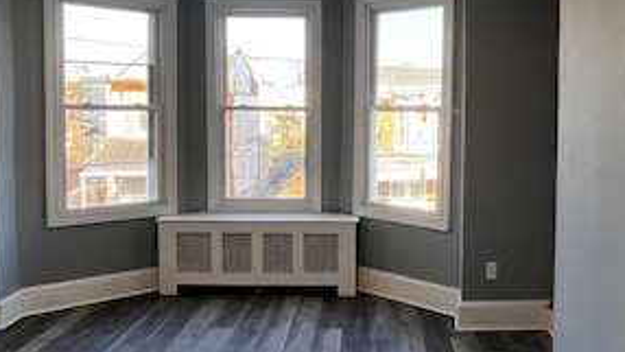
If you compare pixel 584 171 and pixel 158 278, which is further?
pixel 158 278

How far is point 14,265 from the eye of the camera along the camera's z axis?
4.29 m

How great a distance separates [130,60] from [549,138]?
10.3ft

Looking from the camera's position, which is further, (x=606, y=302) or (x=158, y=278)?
(x=158, y=278)

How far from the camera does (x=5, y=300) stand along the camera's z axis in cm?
419

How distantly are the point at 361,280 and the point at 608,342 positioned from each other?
9.24 feet

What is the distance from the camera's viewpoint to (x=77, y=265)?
4538 millimetres

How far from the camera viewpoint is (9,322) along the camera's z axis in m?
4.21

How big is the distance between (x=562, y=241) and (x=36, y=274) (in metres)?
3.61

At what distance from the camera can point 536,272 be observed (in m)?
3.72

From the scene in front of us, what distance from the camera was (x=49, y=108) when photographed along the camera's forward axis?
431 centimetres

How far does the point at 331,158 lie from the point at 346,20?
1096 mm

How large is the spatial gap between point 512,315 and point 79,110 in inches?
132

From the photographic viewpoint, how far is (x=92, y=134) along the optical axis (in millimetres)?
4542

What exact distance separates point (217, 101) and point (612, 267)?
11.6ft

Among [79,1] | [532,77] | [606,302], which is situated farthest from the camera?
[79,1]

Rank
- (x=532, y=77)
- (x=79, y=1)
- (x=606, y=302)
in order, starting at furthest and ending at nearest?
(x=79, y=1)
(x=532, y=77)
(x=606, y=302)

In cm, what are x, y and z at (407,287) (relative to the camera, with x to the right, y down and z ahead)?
(73, 82, 432)

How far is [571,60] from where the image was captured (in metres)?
2.18

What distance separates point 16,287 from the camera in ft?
14.1

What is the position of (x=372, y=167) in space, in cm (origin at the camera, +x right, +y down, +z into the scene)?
(49, -8, 452)

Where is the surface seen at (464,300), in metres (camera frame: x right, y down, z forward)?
(1.01, 0.81, 3.78)

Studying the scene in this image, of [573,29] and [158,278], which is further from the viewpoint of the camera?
[158,278]
